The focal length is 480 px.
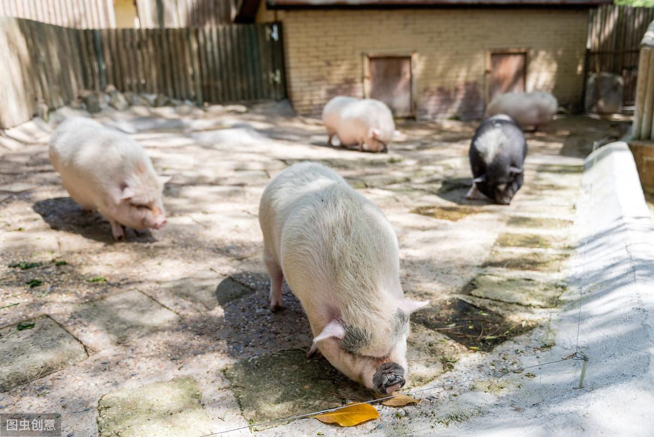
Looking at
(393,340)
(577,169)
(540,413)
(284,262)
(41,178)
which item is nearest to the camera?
(540,413)

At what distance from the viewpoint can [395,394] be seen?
8.70 ft

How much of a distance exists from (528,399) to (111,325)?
274cm

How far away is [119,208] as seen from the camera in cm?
482

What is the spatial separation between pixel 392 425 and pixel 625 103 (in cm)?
1715

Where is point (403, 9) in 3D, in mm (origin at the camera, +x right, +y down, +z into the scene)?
(2135, -5820, 13438)

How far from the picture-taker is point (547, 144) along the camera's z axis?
416 inches

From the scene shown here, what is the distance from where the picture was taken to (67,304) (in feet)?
12.0

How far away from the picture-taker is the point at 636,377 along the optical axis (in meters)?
2.07

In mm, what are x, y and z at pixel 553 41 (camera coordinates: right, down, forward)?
(7153, -5565, 15188)

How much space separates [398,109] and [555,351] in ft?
38.6

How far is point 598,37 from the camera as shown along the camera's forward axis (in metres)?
16.1

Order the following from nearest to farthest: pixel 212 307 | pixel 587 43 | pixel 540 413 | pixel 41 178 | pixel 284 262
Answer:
pixel 540 413 → pixel 284 262 → pixel 212 307 → pixel 41 178 → pixel 587 43

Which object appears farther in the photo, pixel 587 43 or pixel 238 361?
pixel 587 43

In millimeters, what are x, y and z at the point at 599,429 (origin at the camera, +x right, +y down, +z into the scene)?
(1017, 786, 1800)

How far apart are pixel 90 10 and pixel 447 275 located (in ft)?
53.5

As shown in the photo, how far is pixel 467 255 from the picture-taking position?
463cm

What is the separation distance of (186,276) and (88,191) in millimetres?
1595

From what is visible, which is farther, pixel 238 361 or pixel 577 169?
pixel 577 169

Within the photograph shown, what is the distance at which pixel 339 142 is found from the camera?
33.3 ft

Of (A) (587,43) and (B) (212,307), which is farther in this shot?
(A) (587,43)

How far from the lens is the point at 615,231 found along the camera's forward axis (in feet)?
13.5

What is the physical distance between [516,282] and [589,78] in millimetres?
14425
